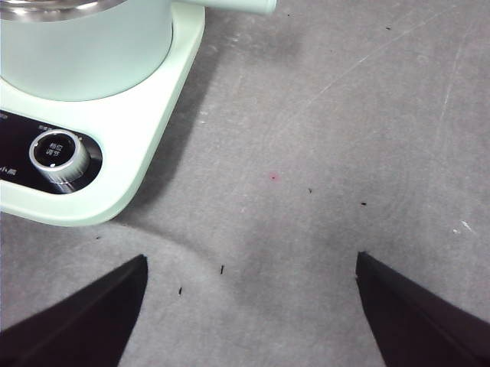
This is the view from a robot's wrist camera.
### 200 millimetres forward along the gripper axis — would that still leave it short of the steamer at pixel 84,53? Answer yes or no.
no

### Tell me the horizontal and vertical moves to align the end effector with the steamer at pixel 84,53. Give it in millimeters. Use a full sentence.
For a straight-on approach to the steamer at pixel 84,53, shift the end effector 112 millimetres to the left and 69 millimetres up.

